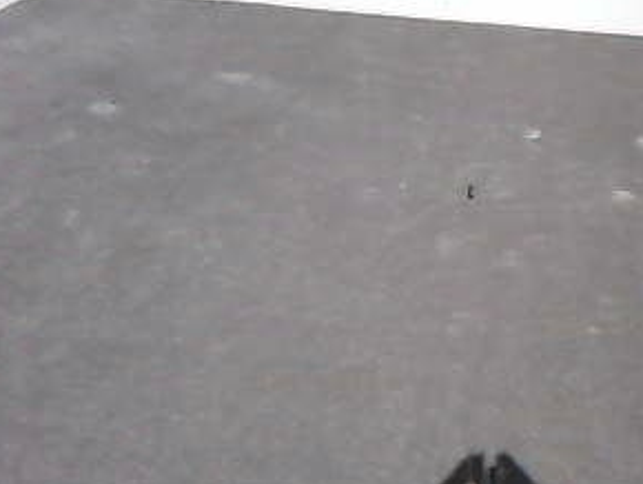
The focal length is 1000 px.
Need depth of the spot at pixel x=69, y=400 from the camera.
14.0 in.

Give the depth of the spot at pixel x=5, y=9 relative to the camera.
29.0 in.

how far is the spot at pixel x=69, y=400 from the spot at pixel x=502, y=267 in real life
7.1 in.

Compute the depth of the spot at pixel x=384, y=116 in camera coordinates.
22.6 in.

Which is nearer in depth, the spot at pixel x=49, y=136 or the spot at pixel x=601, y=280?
The spot at pixel x=601, y=280.

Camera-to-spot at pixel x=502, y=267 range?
16.8 in.

